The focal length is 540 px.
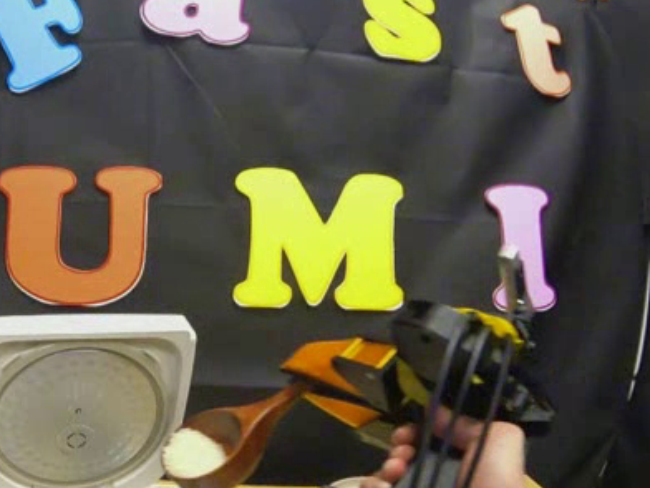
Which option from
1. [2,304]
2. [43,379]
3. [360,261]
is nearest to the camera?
[43,379]

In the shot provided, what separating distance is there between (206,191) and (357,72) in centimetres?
41.9

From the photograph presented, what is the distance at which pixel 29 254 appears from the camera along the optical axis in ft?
2.75

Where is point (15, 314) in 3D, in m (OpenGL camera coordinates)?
(-0.552, -0.143, -0.825)

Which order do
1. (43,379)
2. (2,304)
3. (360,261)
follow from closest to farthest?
(43,379) → (2,304) → (360,261)

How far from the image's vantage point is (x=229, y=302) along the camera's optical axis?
94.8 cm

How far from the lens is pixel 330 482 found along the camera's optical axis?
966 mm

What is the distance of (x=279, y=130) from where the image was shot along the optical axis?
1.00 m

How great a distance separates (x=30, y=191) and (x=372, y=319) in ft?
2.29

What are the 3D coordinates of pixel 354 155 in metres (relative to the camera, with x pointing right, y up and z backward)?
(0.066, 0.191, -1.028)

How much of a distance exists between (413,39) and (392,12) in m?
0.08

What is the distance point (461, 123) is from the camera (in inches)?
42.24

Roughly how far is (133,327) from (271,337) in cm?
52.8

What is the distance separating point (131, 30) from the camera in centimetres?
92.0

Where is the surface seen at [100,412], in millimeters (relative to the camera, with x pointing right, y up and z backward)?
(-212, -190, -460)

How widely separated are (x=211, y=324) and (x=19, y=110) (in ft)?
1.93

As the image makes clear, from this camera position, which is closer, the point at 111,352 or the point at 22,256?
the point at 111,352

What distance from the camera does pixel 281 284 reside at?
97.9 cm

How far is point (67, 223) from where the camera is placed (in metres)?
0.87

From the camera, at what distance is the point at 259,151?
985 millimetres

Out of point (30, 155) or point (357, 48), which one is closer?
point (30, 155)

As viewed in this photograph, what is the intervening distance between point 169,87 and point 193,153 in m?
0.15

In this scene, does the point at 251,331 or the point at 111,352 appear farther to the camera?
the point at 251,331
